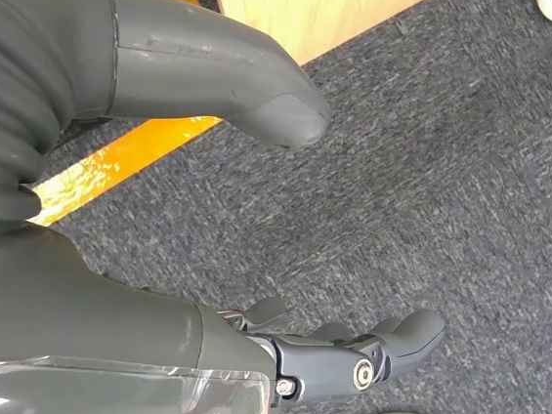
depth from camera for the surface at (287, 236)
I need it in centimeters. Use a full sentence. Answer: The z-distance from the camera to the surface at (287, 236) is 74.5 cm.
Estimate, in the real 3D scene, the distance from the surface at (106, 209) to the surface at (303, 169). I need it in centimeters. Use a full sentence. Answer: In the real scene, the surface at (106, 209) and the surface at (303, 169) are separated by 33.7 cm, point to point.
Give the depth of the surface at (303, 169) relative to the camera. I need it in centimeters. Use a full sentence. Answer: In this image, the depth of the surface at (303, 169) is roughly 74.3 cm.
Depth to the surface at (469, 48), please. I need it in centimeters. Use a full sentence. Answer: From where the picture was taken, the surface at (469, 48) is about 73.2 cm away.
